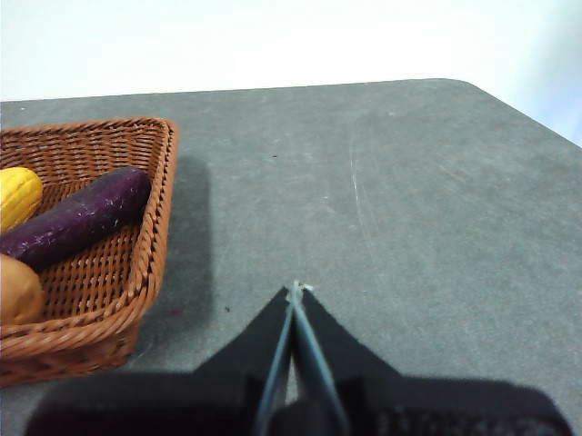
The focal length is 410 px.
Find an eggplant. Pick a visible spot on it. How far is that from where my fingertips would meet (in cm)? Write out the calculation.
Where the fingertips would meet: at (301, 315), depth ≈ 12.3 cm
Eggplant: at (95, 211), depth ≈ 31.0 cm
Ahead = object depth − fingertip depth = 31.0 − 12.3 = 18.7 cm
Right of the fingertips ≈ -15.3 cm
Down from the fingertips ≈ -3.4 cm
Total distance = √(ahead² + right² + down²) = √(18.7² + (-15.3)² + (-3.4)²) = 24.4 cm
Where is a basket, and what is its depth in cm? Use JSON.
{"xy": [104, 288], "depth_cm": 28.6}
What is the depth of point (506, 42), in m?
0.729
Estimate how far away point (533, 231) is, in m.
0.362
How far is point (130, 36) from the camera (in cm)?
63.3
